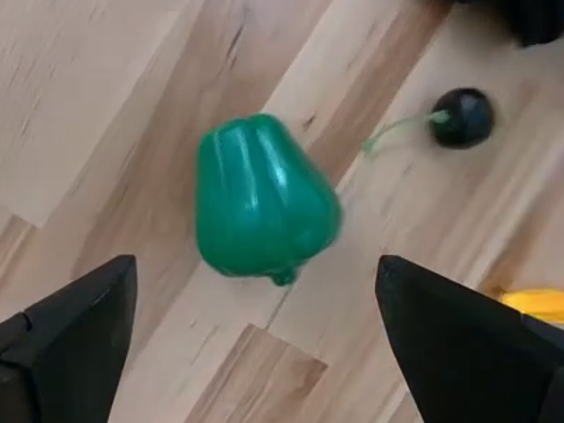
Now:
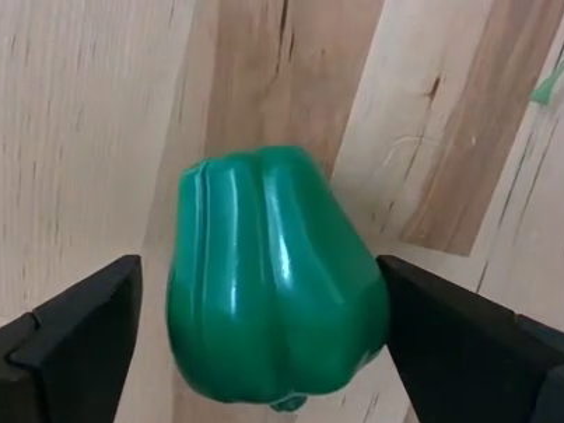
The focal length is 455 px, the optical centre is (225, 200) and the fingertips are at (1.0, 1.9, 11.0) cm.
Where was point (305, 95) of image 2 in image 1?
[231, 98]
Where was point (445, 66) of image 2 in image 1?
[319, 111]
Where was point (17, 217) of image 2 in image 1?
out of view
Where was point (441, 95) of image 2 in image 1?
[312, 127]
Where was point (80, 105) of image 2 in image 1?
[79, 45]
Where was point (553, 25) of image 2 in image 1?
[382, 110]
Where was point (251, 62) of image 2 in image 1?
[205, 60]
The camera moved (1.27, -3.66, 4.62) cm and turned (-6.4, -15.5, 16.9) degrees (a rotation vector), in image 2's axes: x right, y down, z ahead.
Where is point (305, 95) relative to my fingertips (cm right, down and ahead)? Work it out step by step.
Same point in image 1: (231, 98)
Lens distortion: small
With the camera's turn undone = (231, 98) rotated by (6.4, 15.5, -16.9) degrees = (318, 23)
Shift in y = 23 - 95 = -72 px
Pixels from centre = 23 - 200 = -177 px
Depth = (focal length * move down - pixels from centre * move ahead) / shift = (455 * (-3.66) - (-177) * 4.62) / (-72) = (-1665.3 - (-817.74)) / (-72) = -847.56 / (-72) = 11.8 cm
Right of the camera = (x - centre x) * depth / focal length = (305 - 225) * 11.8 / 455 = 2.1 cm
Down from the camera = (y - centre y) * depth / focal length = (95 - 200) * 11.8 / 455 = -2.7 cm
From the fingertips = (right, down, depth) - fingertips = (2.1, -2.7, 11.8) - (1.0, 1.9, 11.0) = (1.1, -4.6, 0.8) cm
If I closed now, would that point be between the fingertips? no
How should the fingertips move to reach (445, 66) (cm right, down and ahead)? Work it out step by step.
Same point in image 1: (319, 111)
Lens distortion: small
With the camera's turn undone = (319, 111) rotated by (6.4, 15.5, -16.9) degrees = (419, 0)
Shift in y = 0 - 66 = -66 px
Pixels from centre = 0 - 200 = -200 px
Depth = (focal length * move down - pixels from centre * move ahead) / shift = (455 * (-3.66) - (-200) * 4.62) / (-66) = (-1665.3 - (-924)) / (-66) = -741.3 / (-66) = 11.2 cm
Right of the camera = (x - centre x) * depth / focal length = (445 - 225) * 11.2 / 455 = 5.4 cm
Down from the camera = (y - centre y) * depth / focal length = (66 - 200) * 11.2 / 455 = -3.3 cm
From the fingertips = (right, down, depth) - fingertips = (5.4, -3.3, 11.2) - (1.0, 1.9, 11.0) = (4.4, -5.2, 0.2) cm
If I closed now, would that point be between the fingertips? no
